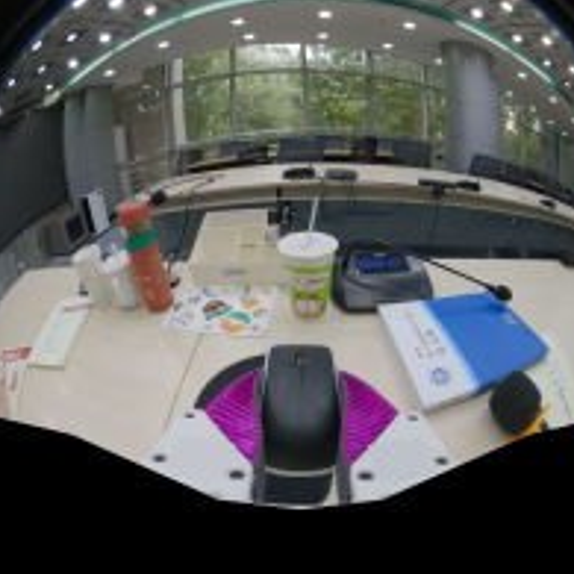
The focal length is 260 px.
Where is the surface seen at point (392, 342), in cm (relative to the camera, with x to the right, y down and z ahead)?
(15.9, 8.6, 36.1)

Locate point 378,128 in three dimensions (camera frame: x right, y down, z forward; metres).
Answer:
(1.757, -3.107, 4.113)

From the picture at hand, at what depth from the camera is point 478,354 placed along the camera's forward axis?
11.62 inches

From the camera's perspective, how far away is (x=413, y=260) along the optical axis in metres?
0.49

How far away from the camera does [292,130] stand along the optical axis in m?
4.22

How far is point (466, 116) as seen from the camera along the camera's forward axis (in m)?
2.31

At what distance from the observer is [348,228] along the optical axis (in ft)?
6.16

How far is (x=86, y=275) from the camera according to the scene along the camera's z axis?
44.5 centimetres

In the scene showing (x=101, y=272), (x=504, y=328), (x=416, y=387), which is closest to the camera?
(x=416, y=387)

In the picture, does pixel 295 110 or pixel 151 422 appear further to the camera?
pixel 295 110

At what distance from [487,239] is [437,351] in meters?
2.38

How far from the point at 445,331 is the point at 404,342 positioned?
0.264 ft

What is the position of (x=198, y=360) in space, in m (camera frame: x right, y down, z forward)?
(-0.140, 0.117, 0.380)

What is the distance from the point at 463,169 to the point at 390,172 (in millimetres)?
2255

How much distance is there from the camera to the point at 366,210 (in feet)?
5.96

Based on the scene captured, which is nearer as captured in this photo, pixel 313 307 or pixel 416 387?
pixel 416 387

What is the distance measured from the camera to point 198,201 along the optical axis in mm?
1585

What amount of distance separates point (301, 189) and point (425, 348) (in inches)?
52.25

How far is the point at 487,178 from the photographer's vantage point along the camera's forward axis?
2318mm

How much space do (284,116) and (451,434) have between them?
5.11 meters

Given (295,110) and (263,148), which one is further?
(295,110)

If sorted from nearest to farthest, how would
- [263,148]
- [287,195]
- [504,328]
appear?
1. [504,328]
2. [287,195]
3. [263,148]

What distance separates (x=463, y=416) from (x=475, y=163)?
350.1cm
